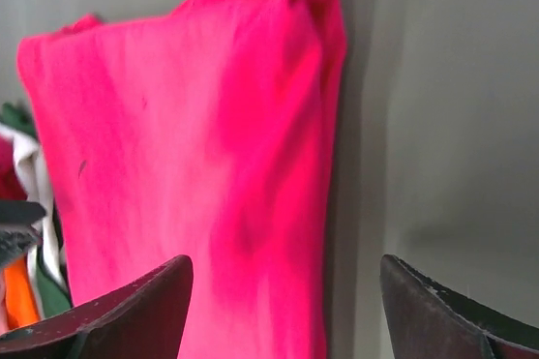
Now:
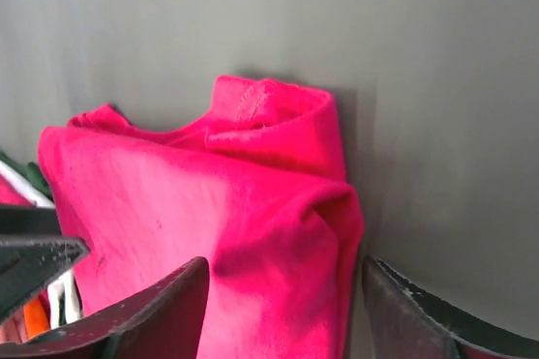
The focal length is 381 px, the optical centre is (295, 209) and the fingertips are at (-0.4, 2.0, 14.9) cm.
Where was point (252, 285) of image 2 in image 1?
[237, 128]
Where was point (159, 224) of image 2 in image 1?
[144, 101]
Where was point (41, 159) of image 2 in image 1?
[20, 68]
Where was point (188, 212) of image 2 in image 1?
[176, 69]
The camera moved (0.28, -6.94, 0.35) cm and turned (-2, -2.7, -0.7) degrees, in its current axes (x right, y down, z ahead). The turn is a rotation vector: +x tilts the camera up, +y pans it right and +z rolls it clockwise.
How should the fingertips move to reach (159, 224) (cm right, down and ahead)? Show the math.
In image 1: (144, 101)
Lens distortion: small
With the camera's turn undone = (144, 101) rotated by (2, 2.7, 0.7) degrees = (164, 87)
Shift in y = 87 - 224 = -137 px
Pixels from centre = 87 - 209 = -122 px
Depth = (focal length × move down - pixels from centre × move ahead) / shift = (381 × (-6.94) - (-122) × 0.35) / (-137) = (-2644.14 - (-42.7)) / (-137) = -2601.44 / (-137) = 19.0 cm
Right of the camera = (x - centre x) × depth / focal length = (159 - 295) × 19.0 / 381 = -6.8 cm
Down from the camera = (y - centre y) × depth / focal length = (224 - 209) × 19.0 / 381 = 0.7 cm
From the fingertips = (right, down, depth) - fingertips = (-6.8, 0.7, 19.0) - (-0.4, 2.0, 14.9) = (-6.4, -1.3, 4.1) cm
Between the fingers? no
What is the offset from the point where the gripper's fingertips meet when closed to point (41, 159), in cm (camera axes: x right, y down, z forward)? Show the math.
In image 1: (20, 68)
Lens distortion: small
With the camera's turn undone = (20, 68) rotated by (2, 2.7, 0.7) degrees = (45, 54)
Shift in y = 54 - 159 = -105 px
Pixels from centre = 54 - 209 = -155 px
Depth = (focal length × move down - pixels from centre × move ahead) / shift = (381 × (-6.94) - (-155) × 0.35) / (-105) = (-2644.14 - (-54.25)) / (-105) = -2589.89 / (-105) = 24.7 cm
Right of the camera ≈ -16.7 cm
Down from the camera ≈ -3.3 cm
From the fingertips = (right, down, depth) - fingertips = (-16.7, -3.3, 24.7) - (-0.4, 2.0, 14.9) = (-16.3, -5.3, 9.8) cm
Between the fingers? no
